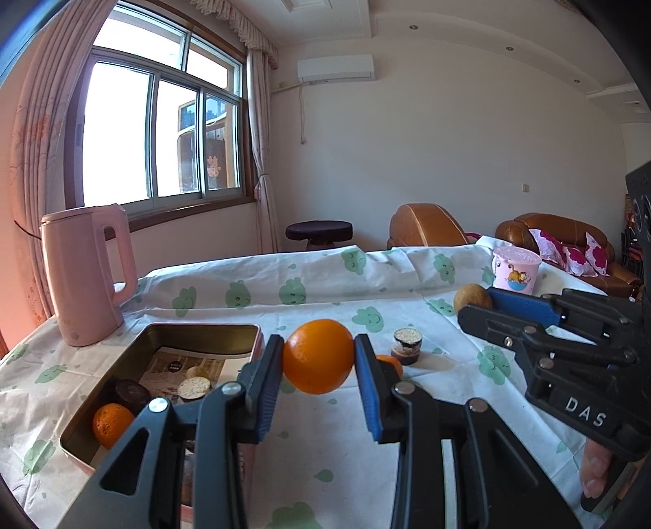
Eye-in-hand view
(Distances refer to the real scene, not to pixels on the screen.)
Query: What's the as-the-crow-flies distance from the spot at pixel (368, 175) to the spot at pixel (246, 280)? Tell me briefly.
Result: My estimate is 7.4ft.
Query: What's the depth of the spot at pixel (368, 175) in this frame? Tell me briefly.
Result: It's 7.6ft away.
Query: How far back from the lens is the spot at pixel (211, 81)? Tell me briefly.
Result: Roughly 5.0ft.
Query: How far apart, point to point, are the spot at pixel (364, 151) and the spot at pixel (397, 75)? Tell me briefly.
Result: Approximately 3.2ft.
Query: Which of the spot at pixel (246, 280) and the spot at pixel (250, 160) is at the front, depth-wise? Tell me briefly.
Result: That's the spot at pixel (246, 280).
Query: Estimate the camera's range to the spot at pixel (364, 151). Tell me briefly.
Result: The depth is 7.3ft.
